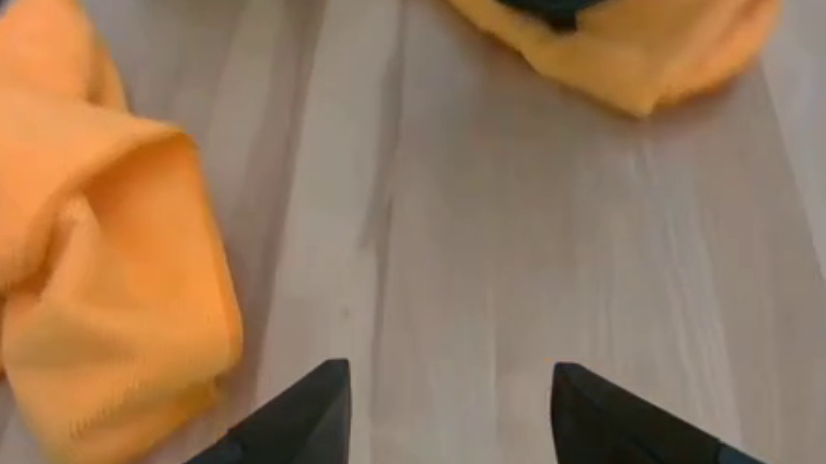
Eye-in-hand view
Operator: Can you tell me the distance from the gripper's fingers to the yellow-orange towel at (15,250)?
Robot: 17.6 cm.
